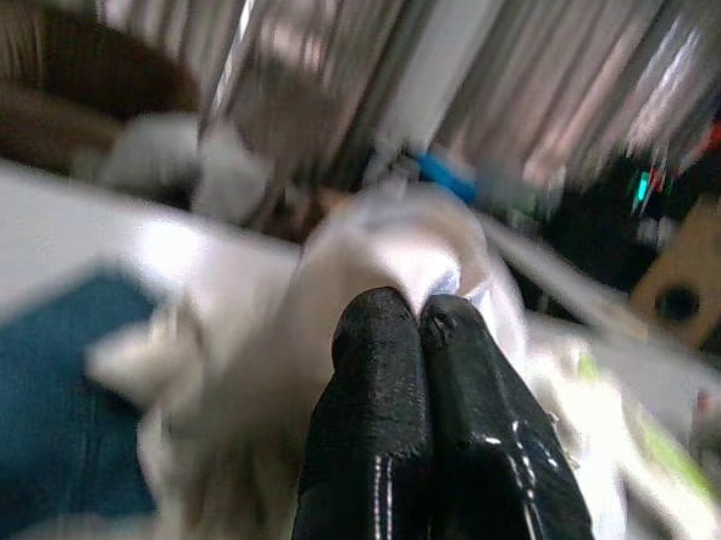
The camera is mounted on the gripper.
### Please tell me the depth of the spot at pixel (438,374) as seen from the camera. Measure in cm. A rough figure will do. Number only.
7

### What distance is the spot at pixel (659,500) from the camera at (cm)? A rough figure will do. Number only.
43

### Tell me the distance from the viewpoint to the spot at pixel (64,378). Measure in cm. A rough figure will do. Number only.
25

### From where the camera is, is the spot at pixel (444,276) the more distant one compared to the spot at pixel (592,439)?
No.

